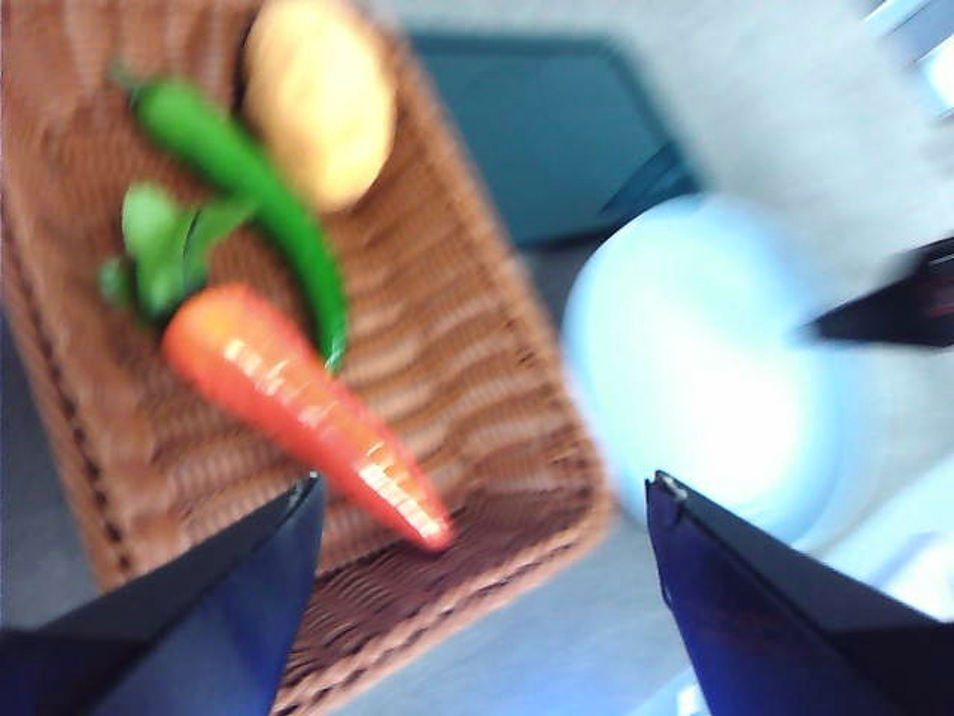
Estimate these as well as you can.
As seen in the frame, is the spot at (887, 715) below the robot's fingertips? Yes.
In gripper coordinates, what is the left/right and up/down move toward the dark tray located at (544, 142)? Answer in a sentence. The alignment correction needed for the dark tray located at (544, 142) in gripper coordinates is 1.4 in to the right and 1.9 in up.
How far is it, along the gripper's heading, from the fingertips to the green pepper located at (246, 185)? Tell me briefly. 7.7 in or so.
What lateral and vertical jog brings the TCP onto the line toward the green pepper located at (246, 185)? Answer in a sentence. I'd say 4.2 in to the left and 1.5 in up.
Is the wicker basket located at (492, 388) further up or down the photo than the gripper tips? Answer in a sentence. In the photo, the wicker basket located at (492, 388) appears further up.
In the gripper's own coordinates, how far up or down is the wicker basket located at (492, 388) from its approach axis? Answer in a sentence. The up/down move of the end effector in its own frame that lines it up with the wicker basket located at (492, 388) is 2.2 in down.
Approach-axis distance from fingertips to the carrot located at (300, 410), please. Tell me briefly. 5.2 in.
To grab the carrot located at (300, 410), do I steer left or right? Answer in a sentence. I'm going with left.
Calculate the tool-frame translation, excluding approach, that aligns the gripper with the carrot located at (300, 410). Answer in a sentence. The alignment correction needed for the carrot located at (300, 410) in the gripper's frame is 2.9 in to the left and 1.5 in down.
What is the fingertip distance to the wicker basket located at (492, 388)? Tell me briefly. About 7.8 in straight-line.
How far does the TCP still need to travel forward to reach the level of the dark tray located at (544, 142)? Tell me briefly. Around 14.4 in forward.
